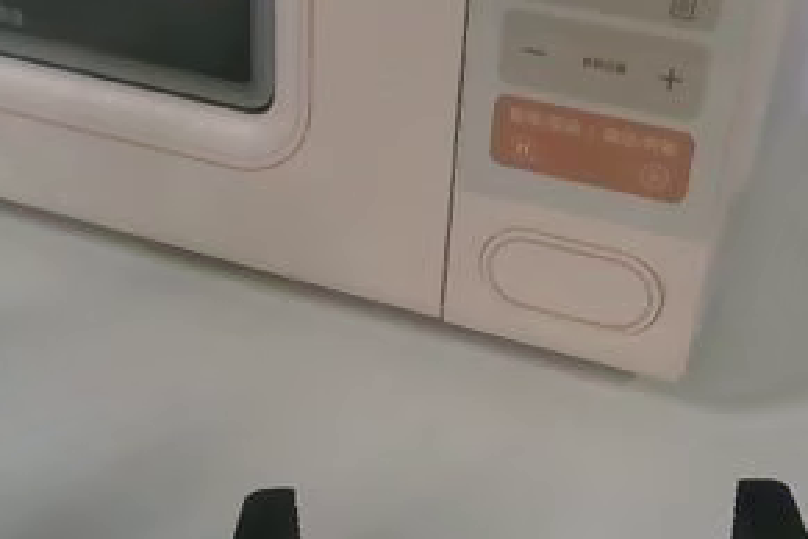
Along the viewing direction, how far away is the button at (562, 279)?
Approximately 0.340 meters
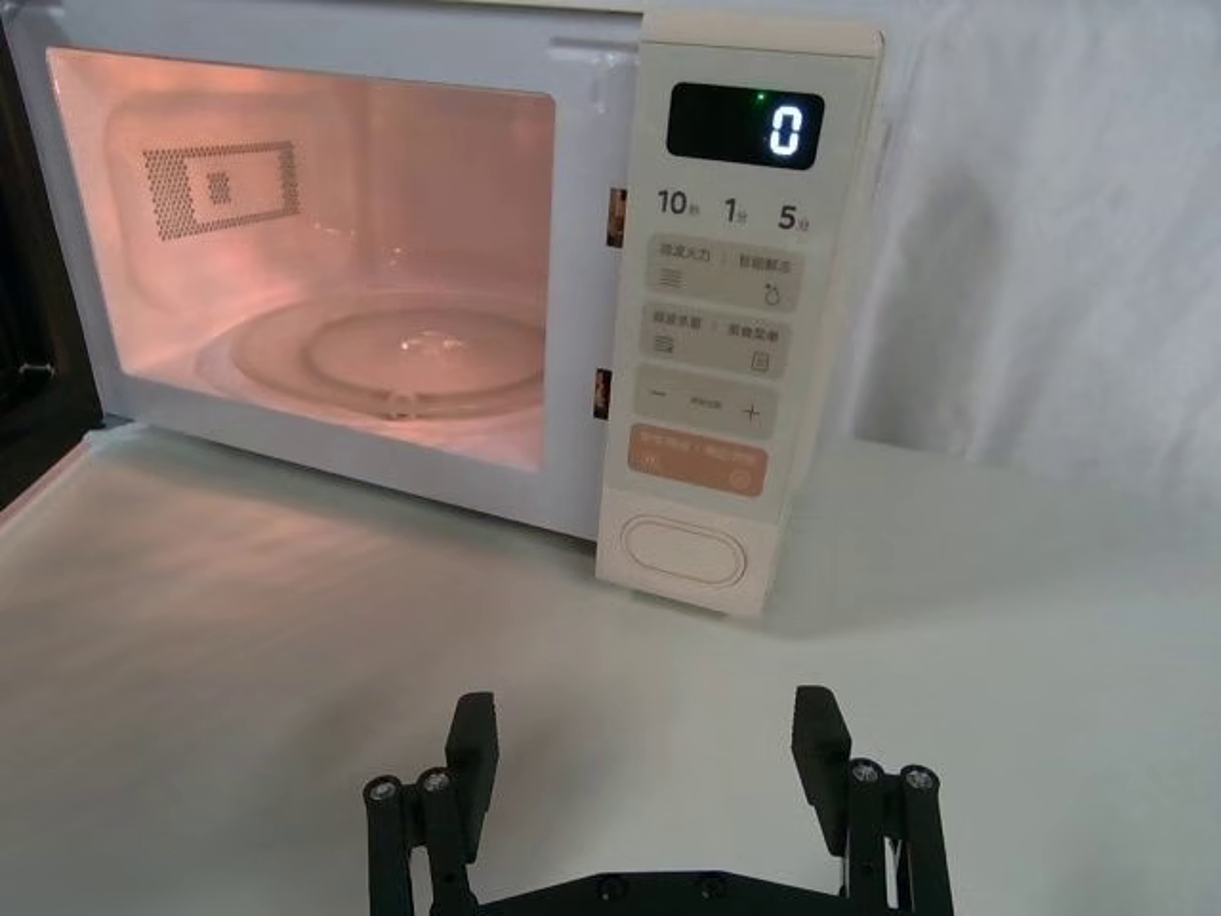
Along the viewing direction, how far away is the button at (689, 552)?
Approximately 0.339 meters
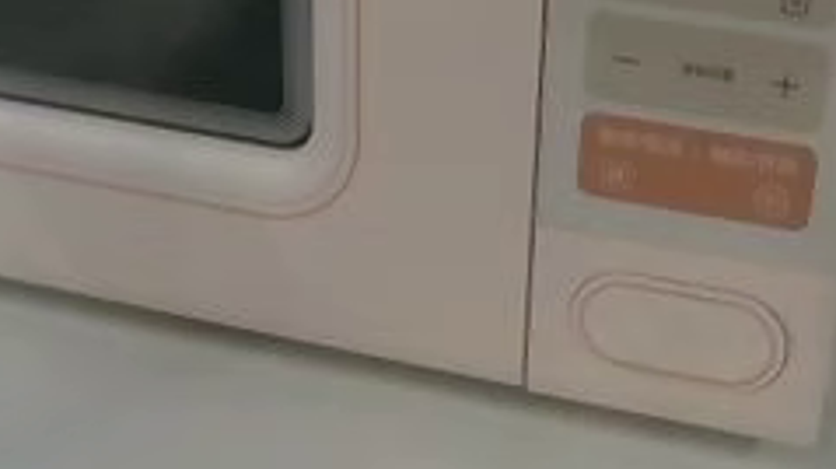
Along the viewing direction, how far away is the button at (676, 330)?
Approximately 0.359 meters
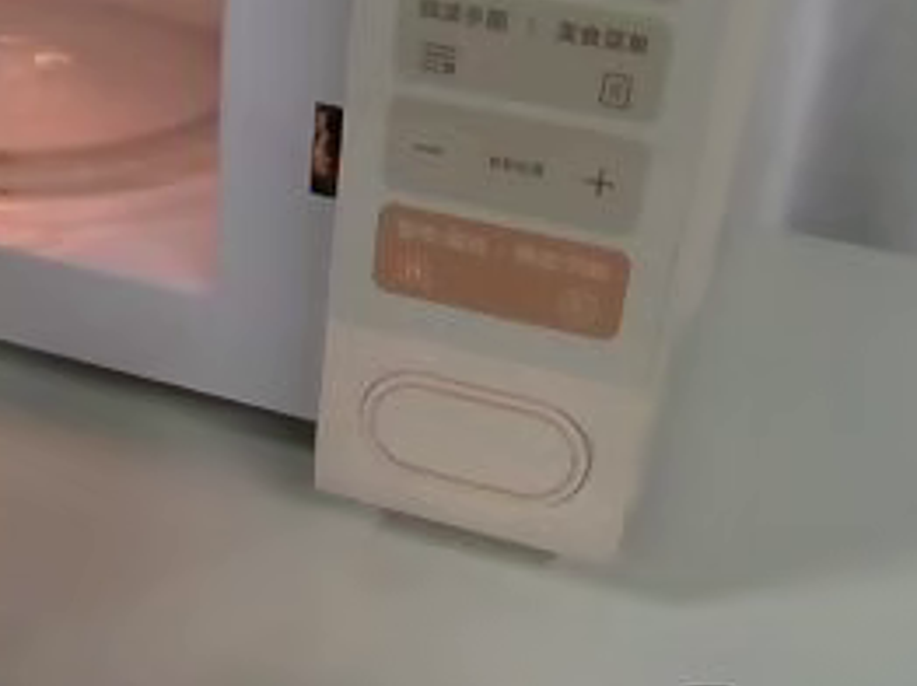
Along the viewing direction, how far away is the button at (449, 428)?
Approximately 0.341 meters
